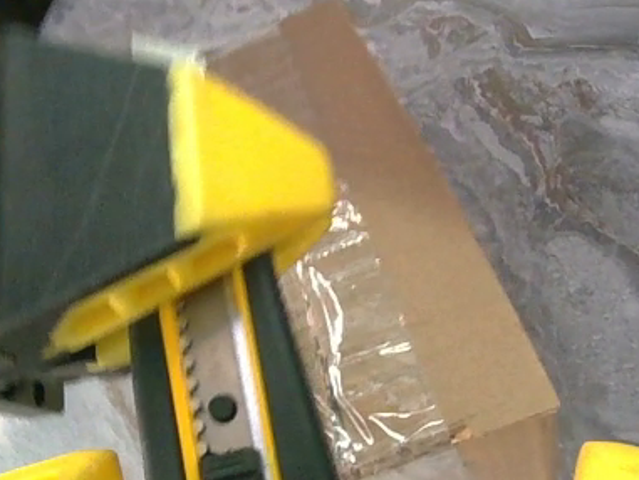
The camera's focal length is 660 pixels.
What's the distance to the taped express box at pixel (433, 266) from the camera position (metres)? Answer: ~0.239 m
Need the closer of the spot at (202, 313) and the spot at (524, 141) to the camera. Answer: the spot at (202, 313)
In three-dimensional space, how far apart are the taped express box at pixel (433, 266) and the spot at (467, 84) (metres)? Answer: ~0.301 m
